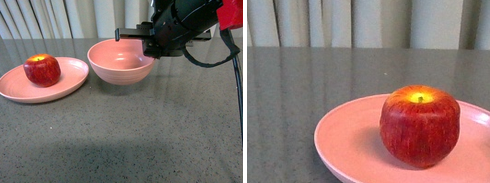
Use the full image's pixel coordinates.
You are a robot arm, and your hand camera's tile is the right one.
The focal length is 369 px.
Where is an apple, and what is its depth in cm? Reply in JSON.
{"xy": [418, 126], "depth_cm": 30.3}
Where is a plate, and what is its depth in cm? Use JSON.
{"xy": [485, 165], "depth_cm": 34.0}
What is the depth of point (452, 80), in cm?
56.5
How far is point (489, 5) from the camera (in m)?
0.69
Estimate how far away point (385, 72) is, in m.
0.59
